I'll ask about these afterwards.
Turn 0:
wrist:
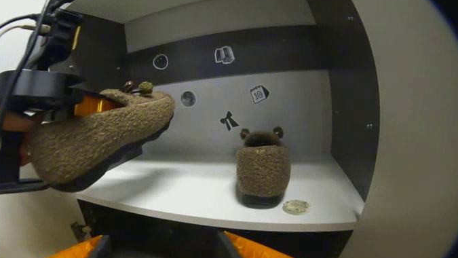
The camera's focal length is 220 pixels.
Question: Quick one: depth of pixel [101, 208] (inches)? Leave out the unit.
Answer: 14.5

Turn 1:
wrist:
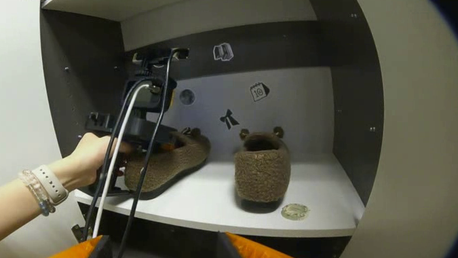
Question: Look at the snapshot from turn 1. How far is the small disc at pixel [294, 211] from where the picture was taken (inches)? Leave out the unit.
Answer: 10.1

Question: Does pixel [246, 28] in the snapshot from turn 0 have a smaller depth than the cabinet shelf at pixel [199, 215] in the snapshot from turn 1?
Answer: Nope

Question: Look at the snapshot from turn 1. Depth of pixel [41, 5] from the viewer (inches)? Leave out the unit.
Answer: 9.3

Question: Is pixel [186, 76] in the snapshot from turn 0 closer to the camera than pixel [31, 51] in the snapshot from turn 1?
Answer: Nope

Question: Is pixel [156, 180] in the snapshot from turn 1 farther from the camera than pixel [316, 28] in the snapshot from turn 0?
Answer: Nope

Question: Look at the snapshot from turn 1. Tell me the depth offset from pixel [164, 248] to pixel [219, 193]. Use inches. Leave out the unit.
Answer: -3.1

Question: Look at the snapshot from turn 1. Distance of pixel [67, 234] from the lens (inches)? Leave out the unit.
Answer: 10.5

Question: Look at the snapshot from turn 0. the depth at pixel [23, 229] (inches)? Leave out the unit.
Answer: 7.1

